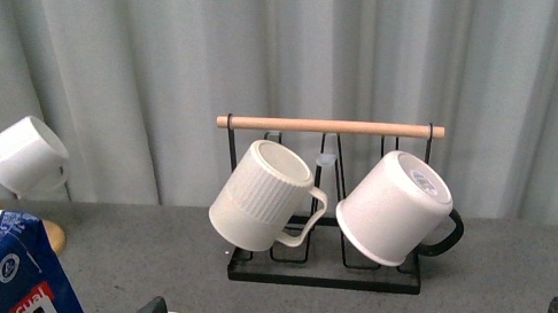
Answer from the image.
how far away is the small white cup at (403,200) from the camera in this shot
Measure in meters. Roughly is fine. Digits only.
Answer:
0.43
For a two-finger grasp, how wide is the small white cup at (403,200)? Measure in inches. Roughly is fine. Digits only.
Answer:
5
